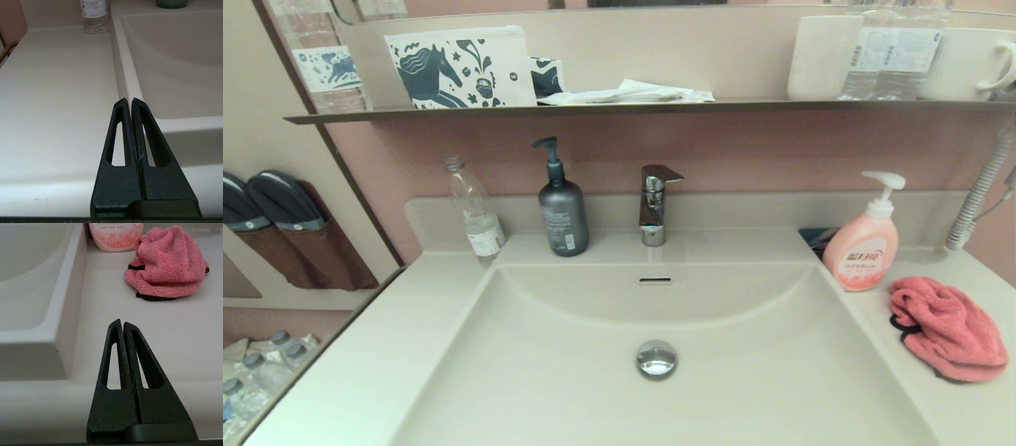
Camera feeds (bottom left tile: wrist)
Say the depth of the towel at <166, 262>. 28.2 cm
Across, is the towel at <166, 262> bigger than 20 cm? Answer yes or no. no
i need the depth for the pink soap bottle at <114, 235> 39.5 cm
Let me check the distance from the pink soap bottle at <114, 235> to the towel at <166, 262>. 16.3 cm
